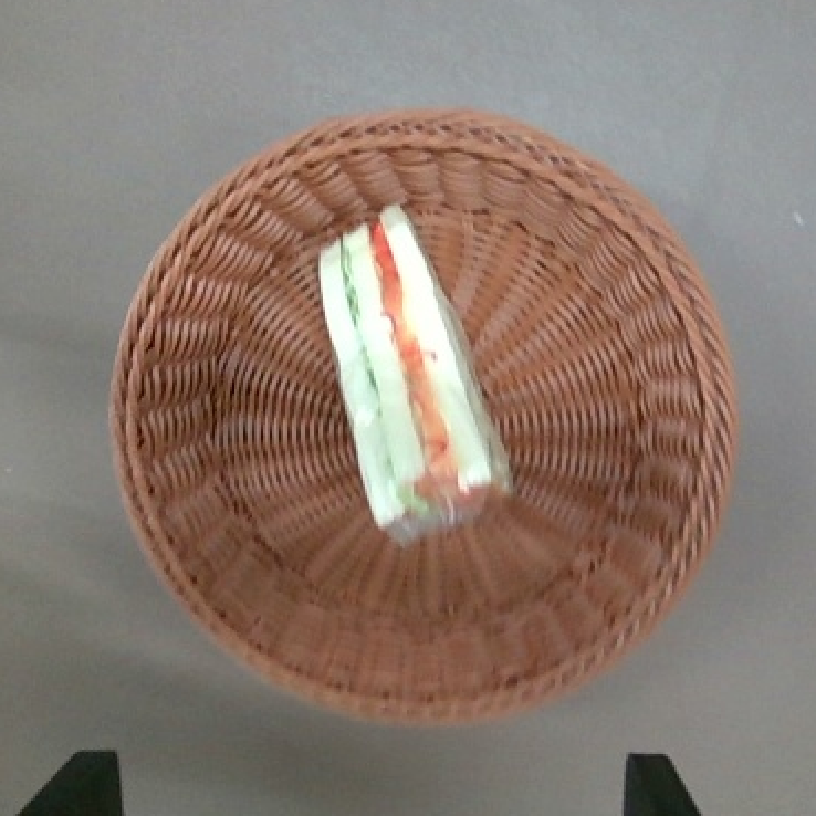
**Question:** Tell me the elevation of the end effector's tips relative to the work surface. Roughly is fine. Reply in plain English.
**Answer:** The tool tip's height over the work surface is 303 mm.

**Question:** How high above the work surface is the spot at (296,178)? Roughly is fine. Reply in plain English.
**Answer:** The spot at (296,178) is 45 mm above the work surface.

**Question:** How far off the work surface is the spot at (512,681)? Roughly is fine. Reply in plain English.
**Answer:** The spot at (512,681) is 46 mm above the work surface.

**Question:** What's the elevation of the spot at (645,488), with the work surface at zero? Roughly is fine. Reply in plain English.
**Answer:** Relative to the work surface, the height of the spot at (645,488) is 21 mm.

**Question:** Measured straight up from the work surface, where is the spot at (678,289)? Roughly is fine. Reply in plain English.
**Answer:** Measured up from the work surface, the spot at (678,289) is at 57 mm.

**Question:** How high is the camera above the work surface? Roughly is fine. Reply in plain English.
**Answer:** The lens's height over the work surface is 446 mm.

